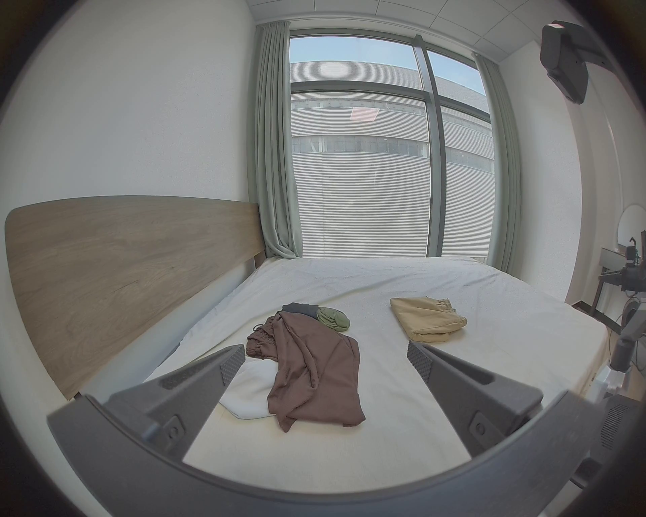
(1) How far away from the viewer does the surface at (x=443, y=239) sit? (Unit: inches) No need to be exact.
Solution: 58 inches
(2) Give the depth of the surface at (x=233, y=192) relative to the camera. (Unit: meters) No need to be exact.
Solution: 1.03 meters
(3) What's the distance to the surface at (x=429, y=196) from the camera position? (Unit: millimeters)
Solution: 1491 millimeters
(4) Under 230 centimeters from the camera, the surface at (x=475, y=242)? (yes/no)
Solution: Yes
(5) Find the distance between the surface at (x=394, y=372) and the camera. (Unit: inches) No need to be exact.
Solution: 15 inches
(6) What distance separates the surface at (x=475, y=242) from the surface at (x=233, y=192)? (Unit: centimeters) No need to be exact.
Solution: 225 centimeters
